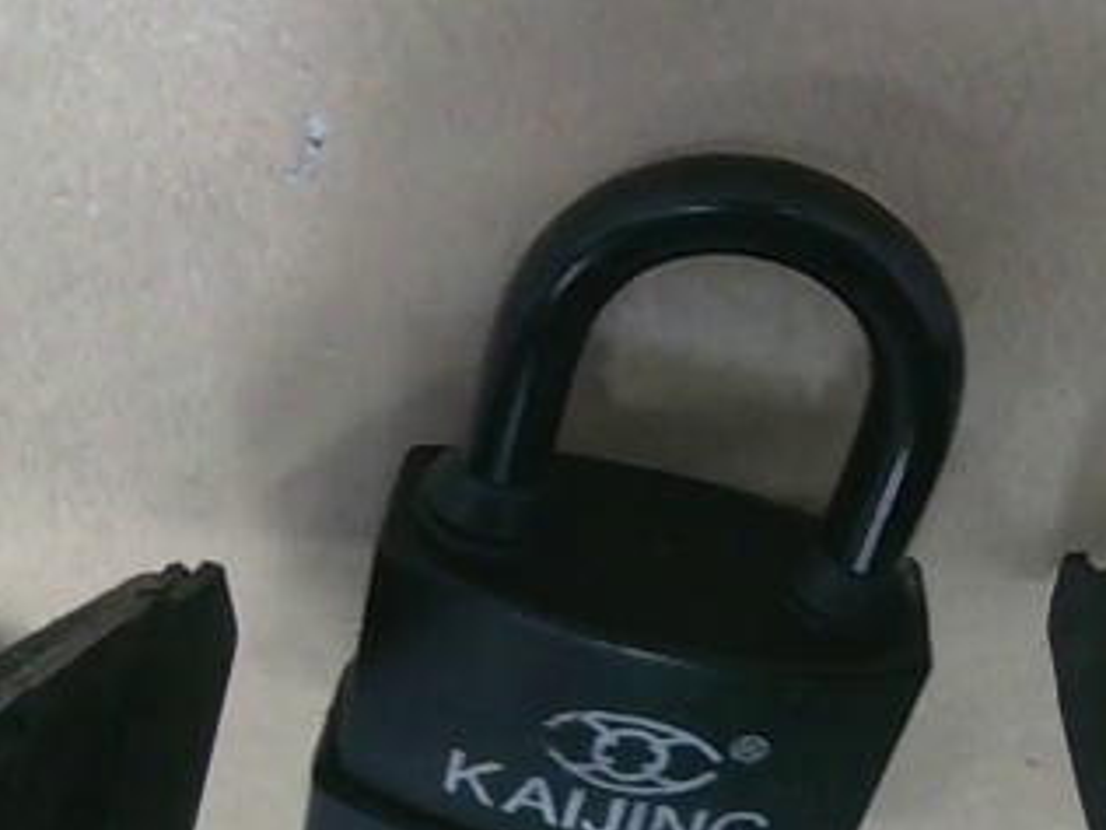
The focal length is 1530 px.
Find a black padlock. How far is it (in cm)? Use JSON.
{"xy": [628, 691], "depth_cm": 13.5}
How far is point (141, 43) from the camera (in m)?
0.132
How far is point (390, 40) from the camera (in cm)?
13.0
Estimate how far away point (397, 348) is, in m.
0.149
